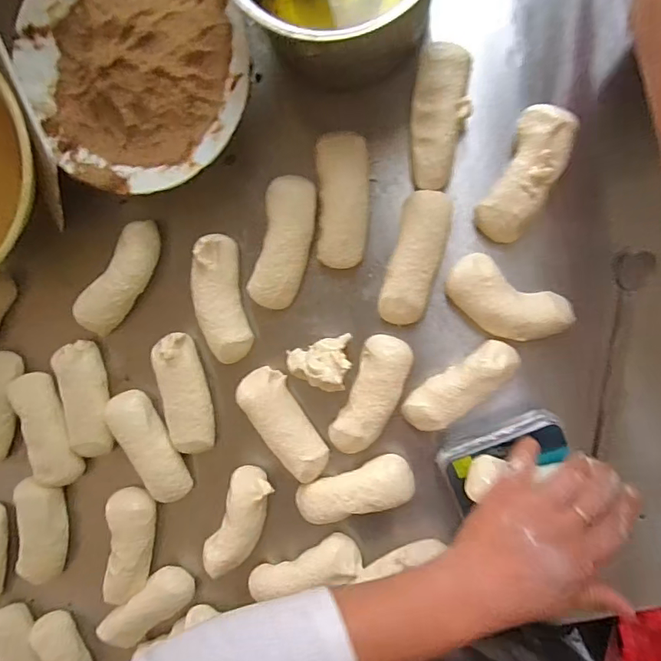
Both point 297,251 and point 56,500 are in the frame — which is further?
point 56,500

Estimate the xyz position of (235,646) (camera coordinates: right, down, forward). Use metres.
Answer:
(-0.054, 0.178, 0.263)

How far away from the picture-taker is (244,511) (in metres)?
0.42

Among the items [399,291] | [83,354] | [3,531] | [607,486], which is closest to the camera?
[607,486]

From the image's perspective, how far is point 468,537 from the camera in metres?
0.30

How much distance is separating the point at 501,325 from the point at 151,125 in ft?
1.07

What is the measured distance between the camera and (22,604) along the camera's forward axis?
501 millimetres

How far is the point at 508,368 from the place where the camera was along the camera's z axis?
37.2 centimetres

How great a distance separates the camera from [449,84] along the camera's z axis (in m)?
0.36

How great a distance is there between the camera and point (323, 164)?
0.39 meters

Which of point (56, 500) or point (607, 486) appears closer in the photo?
point (607, 486)

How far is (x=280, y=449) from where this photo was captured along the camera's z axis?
0.41 metres

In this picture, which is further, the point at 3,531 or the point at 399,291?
the point at 3,531

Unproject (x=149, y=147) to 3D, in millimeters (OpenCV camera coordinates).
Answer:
(-146, -149, 389)

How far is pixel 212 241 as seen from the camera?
1.300 feet

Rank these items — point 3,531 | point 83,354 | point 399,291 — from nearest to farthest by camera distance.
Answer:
point 399,291 → point 83,354 → point 3,531

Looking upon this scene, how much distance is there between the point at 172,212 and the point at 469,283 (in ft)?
0.92

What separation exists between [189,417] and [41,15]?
34.5 cm

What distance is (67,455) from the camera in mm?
461

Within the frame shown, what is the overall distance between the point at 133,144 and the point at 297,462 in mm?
301

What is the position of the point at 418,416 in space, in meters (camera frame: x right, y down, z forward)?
(0.076, 0.074, 0.398)

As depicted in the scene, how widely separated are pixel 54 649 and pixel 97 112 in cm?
51.6

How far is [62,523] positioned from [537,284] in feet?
1.94
